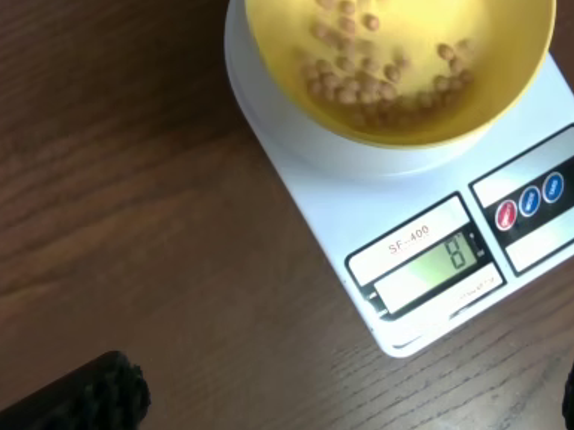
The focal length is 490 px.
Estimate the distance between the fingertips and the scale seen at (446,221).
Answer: 0.159 metres
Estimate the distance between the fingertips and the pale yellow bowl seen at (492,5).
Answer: 0.181 metres
